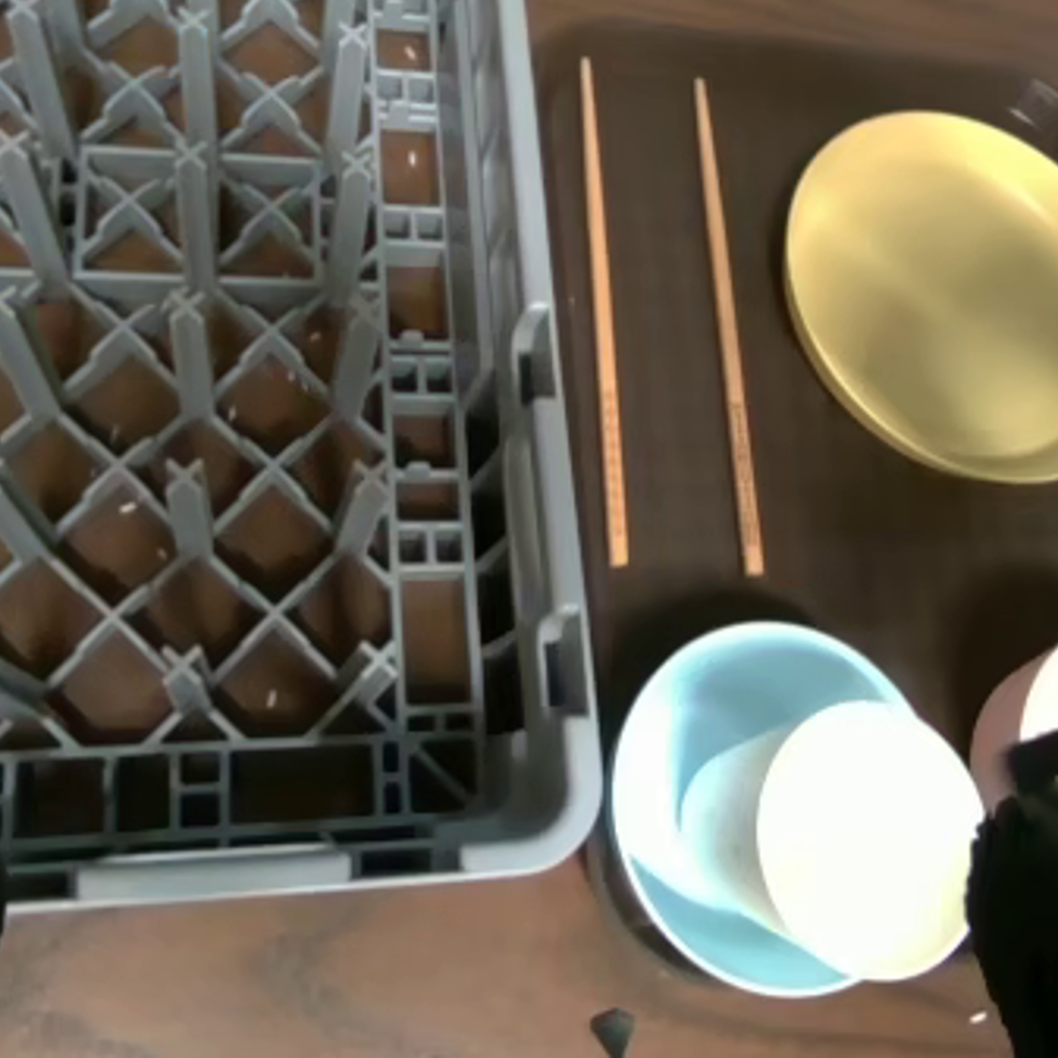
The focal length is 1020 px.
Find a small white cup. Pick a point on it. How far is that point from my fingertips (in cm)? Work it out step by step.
Where the fingertips would meet: at (461, 855), depth: about 9.5 cm
Small white cup: at (830, 811), depth: about 29.6 cm
Forward = object depth - fingertip depth = 29.6 - 9.5 = 20.1 cm
Right of the fingertips: about 10.5 cm
Down from the fingertips: about 5.8 cm
Distance = sqrt(forward^2 + right^2 + down^2) = sqrt(20.1^2 + 10.5^2 + 5.8^2) = 23.4 cm
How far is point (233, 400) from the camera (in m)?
0.384
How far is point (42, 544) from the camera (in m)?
0.343
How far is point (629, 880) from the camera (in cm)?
35.4
